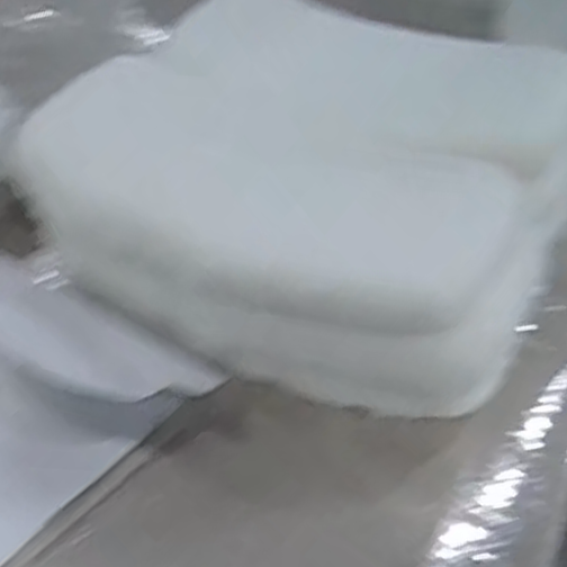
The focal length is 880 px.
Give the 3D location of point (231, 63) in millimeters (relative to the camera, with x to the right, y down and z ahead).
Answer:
(-55, -232, 930)

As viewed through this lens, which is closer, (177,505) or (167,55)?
(177,505)

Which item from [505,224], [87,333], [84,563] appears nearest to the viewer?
[84,563]

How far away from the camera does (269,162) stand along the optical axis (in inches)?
36.27

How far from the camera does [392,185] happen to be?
2.822 feet

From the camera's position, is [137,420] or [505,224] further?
[505,224]

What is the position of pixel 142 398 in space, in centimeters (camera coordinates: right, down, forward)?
(-12.5, 10.2, 77.5)

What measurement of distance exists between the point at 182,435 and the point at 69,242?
0.724 ft

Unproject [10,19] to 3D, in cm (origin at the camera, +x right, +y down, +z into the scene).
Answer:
(-40.7, -39.3, 131.9)

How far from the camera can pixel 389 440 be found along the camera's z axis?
2.518ft

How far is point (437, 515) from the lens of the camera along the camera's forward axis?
73.9 centimetres

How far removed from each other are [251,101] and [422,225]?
222mm

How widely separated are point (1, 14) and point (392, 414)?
907mm

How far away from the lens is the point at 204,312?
804 mm

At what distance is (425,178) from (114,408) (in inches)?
14.24

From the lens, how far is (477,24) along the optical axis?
1.36 metres

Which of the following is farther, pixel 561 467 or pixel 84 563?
pixel 561 467

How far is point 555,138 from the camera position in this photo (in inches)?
35.78

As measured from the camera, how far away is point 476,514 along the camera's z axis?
2.448 feet

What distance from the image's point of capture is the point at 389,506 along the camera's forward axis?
744mm

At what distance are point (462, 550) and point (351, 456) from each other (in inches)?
4.74

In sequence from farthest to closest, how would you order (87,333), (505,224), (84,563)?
(505,224)
(87,333)
(84,563)

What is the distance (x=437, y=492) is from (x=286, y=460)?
13.2cm
